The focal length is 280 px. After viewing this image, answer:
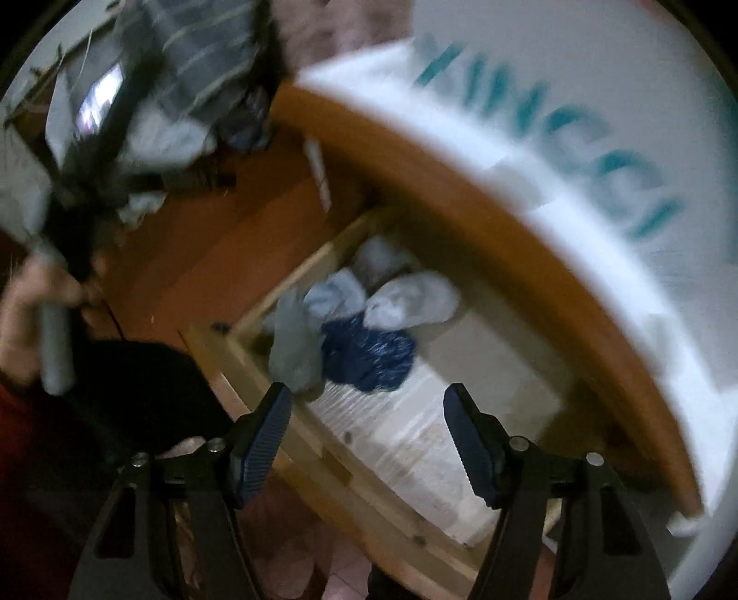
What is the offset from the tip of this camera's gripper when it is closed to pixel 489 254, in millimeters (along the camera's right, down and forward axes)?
(53, -63, -12)

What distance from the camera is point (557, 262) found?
0.102 meters

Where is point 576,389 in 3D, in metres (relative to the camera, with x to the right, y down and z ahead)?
(0.270, 0.099, 0.289)

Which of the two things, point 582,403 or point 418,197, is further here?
point 582,403

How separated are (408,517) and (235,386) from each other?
196 millimetres

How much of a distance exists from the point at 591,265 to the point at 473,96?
10.4 centimetres

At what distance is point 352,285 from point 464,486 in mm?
260

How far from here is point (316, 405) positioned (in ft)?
0.989

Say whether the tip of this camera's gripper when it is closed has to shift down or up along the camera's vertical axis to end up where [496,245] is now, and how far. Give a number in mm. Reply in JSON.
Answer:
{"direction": "up", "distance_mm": 66}

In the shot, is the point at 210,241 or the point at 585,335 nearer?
the point at 585,335

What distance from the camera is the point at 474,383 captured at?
0.992ft

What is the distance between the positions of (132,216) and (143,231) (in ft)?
0.292

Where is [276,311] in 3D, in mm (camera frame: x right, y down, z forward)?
(-90, -2, 267)

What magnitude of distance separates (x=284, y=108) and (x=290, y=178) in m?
0.684

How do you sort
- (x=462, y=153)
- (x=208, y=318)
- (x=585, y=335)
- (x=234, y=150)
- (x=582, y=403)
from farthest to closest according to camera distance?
(x=234, y=150) → (x=208, y=318) → (x=582, y=403) → (x=462, y=153) → (x=585, y=335)

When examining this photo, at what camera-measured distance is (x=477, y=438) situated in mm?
78

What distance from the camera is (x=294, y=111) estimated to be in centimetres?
15.2

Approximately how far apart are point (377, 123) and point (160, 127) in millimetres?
972

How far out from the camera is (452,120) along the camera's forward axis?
13.2 centimetres

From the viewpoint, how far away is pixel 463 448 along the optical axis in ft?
0.288

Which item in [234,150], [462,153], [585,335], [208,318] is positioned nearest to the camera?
[585,335]

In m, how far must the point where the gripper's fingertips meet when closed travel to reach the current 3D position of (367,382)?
0.159

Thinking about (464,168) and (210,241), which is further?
(210,241)

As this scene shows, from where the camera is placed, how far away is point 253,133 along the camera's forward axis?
0.734m

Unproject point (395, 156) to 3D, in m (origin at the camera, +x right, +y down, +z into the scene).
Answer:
(0.014, -0.078, 0.127)

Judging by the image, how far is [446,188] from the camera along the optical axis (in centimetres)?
11.8

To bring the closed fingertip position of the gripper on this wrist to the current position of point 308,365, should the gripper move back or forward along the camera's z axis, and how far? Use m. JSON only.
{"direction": "forward", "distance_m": 0.147}
